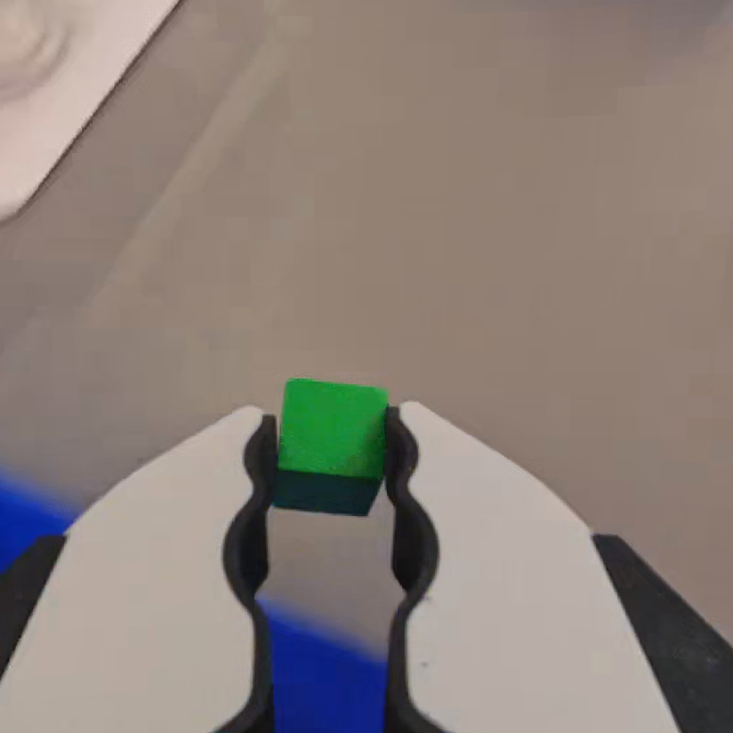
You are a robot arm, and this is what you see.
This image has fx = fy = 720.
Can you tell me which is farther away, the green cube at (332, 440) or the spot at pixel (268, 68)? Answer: spot at pixel (268, 68)
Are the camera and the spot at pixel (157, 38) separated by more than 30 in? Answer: No
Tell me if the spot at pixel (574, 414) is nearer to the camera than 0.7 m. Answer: Yes
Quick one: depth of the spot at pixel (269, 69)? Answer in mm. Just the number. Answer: 444
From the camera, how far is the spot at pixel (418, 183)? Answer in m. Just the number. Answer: 0.395
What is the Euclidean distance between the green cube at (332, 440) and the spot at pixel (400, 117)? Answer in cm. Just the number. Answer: 32.2
